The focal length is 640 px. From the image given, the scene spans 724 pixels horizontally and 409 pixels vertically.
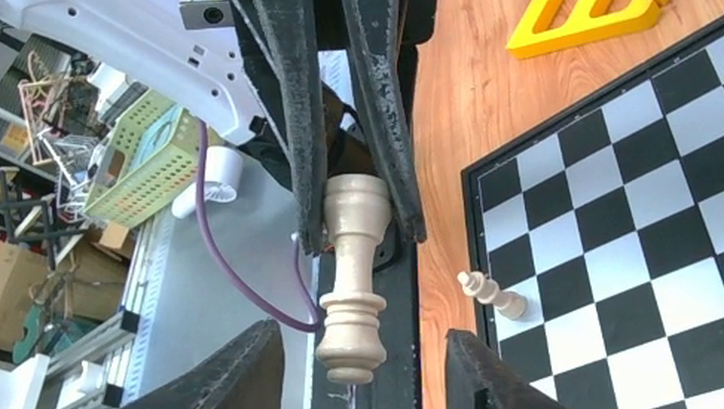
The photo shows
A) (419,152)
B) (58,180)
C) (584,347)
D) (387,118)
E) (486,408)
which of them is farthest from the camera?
(58,180)

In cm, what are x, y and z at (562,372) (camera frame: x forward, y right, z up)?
(36.7, 11.9, -10.0)

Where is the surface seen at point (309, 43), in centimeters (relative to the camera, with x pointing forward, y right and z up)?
(14.8, -1.2, 3.6)

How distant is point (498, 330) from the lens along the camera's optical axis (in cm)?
41.8

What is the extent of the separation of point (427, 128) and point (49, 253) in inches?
129.05

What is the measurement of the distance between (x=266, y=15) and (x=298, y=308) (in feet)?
1.674

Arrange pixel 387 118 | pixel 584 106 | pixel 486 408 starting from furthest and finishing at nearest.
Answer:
pixel 584 106 → pixel 387 118 → pixel 486 408

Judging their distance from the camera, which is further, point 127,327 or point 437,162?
point 127,327

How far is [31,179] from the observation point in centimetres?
410.8

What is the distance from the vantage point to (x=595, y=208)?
407 millimetres

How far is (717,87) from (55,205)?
3.722 m

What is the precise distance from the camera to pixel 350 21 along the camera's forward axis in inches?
5.86

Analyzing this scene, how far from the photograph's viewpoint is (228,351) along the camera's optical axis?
0.390 ft

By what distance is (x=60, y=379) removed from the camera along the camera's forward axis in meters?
1.008

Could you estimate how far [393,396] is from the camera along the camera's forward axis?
48.8 centimetres

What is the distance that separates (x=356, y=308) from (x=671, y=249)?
27.7 cm

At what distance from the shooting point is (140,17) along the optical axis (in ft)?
1.582

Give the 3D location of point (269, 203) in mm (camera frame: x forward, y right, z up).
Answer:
(785, -111, 0)

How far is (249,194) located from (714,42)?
580mm

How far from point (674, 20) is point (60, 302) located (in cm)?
316.1

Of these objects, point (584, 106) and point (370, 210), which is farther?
point (584, 106)

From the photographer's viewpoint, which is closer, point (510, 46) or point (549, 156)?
point (549, 156)

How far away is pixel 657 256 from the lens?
358 millimetres
